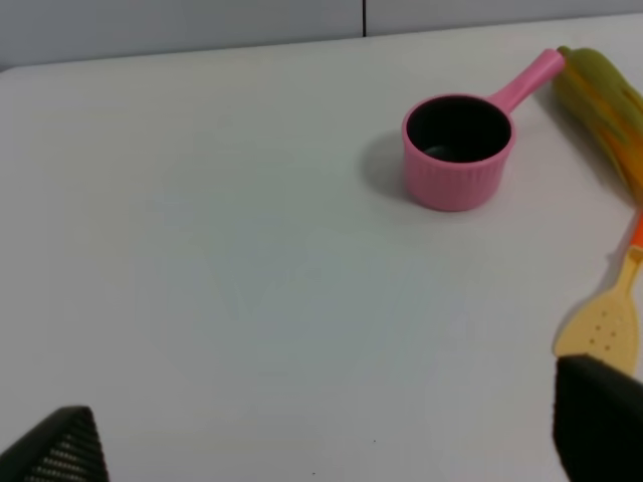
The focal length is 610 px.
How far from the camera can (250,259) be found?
46.5cm

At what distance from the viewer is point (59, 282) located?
0.456 m

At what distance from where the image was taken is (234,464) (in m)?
0.362

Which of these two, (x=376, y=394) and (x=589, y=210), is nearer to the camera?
(x=376, y=394)

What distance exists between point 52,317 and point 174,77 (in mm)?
295

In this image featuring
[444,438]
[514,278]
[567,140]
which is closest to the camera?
[444,438]

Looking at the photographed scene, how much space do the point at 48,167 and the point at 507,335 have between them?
16.06 inches

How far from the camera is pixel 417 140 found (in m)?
0.506

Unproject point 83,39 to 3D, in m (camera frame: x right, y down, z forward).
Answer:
(-0.243, -0.204, 0.635)

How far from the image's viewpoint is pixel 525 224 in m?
0.480

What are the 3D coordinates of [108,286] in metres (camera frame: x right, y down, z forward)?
(-0.156, 0.036, 0.453)

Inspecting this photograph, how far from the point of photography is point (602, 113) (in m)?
0.516

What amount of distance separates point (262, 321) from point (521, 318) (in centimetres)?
17.9

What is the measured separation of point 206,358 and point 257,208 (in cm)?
14.2

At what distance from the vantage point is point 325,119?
1.886 ft

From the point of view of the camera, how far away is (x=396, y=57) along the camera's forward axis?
637 millimetres

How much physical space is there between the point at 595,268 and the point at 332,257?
192mm

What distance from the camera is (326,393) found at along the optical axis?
39.0cm

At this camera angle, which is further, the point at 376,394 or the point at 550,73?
the point at 550,73

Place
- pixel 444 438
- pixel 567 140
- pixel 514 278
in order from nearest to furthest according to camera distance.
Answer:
pixel 444 438 < pixel 514 278 < pixel 567 140

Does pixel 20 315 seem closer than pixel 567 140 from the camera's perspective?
Yes

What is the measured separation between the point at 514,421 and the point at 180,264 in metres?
0.258

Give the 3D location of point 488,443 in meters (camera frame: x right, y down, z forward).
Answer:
(0.100, 0.122, 0.366)
